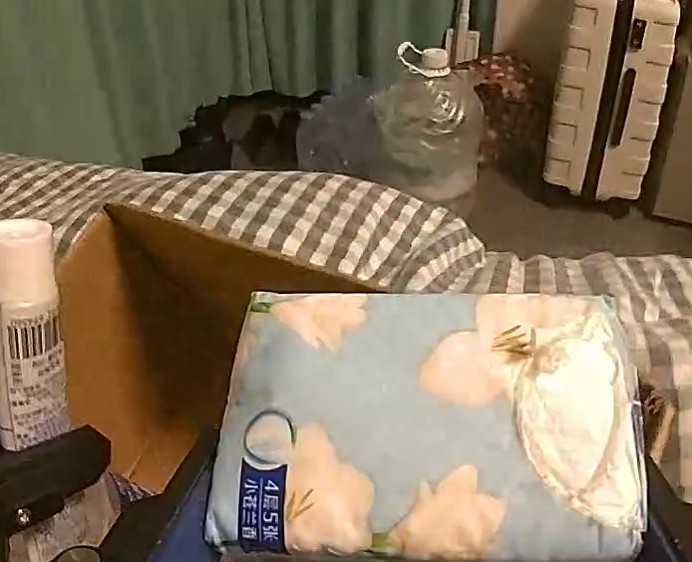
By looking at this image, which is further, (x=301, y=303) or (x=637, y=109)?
(x=637, y=109)

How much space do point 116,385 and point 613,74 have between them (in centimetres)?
142.5

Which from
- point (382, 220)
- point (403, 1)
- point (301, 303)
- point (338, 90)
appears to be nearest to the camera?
point (301, 303)

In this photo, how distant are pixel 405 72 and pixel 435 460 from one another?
1397 mm

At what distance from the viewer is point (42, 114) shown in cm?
126.6

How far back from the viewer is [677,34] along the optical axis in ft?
4.316

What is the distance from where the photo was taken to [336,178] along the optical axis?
438 millimetres

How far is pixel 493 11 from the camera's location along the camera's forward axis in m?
1.775

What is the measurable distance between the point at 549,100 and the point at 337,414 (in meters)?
1.699

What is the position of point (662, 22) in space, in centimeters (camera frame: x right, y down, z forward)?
(72.8, -61.6, 121.5)

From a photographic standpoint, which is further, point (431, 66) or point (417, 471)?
point (431, 66)

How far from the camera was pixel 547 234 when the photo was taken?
1.540m

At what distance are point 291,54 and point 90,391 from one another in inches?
78.87

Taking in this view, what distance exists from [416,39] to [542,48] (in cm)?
42.3

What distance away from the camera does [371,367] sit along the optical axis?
0.348ft

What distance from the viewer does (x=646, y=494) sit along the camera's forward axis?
8.6 cm

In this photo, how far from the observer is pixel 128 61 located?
1.550 m

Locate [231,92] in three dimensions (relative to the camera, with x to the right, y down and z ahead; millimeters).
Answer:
(-423, -677, 2130)

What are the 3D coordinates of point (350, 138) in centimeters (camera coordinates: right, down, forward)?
(0.8, -37.0, 156.7)

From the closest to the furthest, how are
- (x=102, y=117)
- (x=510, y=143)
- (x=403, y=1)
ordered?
1. (x=102, y=117)
2. (x=510, y=143)
3. (x=403, y=1)

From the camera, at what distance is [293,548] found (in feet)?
0.299

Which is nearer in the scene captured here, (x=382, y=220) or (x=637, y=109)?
(x=382, y=220)

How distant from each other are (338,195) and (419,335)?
31.5 centimetres
